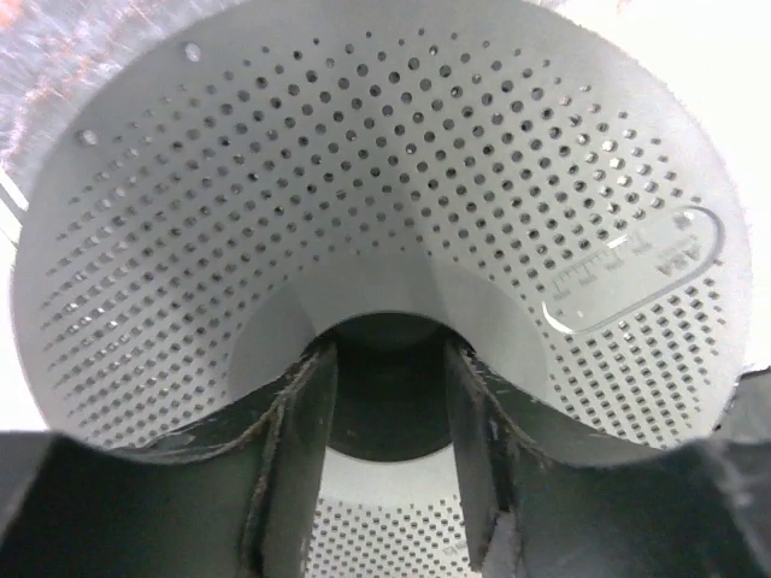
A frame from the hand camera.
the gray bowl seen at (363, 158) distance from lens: 11.9cm
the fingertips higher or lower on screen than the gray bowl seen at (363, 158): Lower
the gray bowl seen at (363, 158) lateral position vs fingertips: Left 0.5cm
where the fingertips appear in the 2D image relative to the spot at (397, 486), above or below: Above
